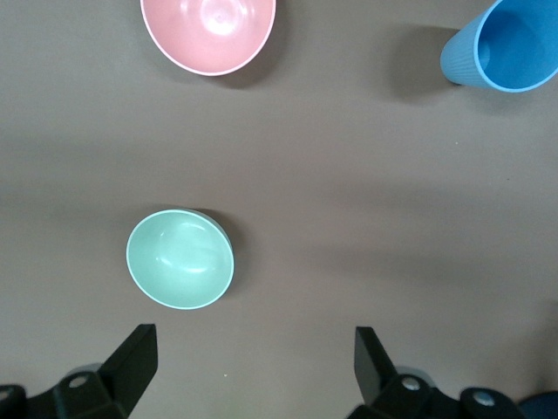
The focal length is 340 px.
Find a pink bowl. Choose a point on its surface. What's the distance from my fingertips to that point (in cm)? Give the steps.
Where the fingertips would meet: pixel (258, 333), depth: about 16.4 cm
Pink bowl: pixel (210, 37), depth: about 37.9 cm
Ahead = object depth - fingertip depth = 37.9 - 16.4 = 21.5 cm
Right of the fingertips: about -6.9 cm
Down from the fingertips: about -25.6 cm
Straight-line distance = sqrt(ahead^2 + right^2 + down^2) = sqrt(21.5^2 + (-6.9)^2 + (-25.6)^2) = 34.1 cm
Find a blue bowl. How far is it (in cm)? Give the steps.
Position in the image: (179, 250)
Edge pixels: (126, 259), (233, 259)
Size in pixels = 233 - 126 = 107 px
True size: about 13.3 cm
Depth = focal length * true size / size in pixels = 340 * 13.3 / 107 = 42.3 cm
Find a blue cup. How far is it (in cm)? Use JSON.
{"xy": [504, 51], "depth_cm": 35.8}
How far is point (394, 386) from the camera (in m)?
0.104
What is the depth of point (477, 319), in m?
0.484
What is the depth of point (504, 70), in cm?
35.5
